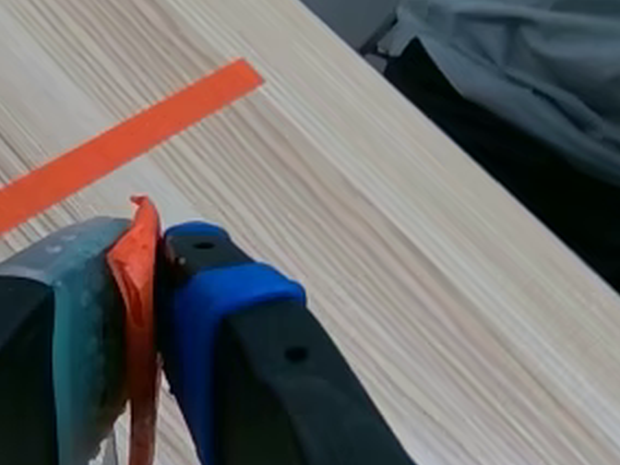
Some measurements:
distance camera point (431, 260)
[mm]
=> 430 millimetres.
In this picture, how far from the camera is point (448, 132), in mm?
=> 733 millimetres.
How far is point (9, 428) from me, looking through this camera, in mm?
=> 88 millimetres.
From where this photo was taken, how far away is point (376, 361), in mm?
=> 389 millimetres.
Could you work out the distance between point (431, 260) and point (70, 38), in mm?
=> 214 millimetres.
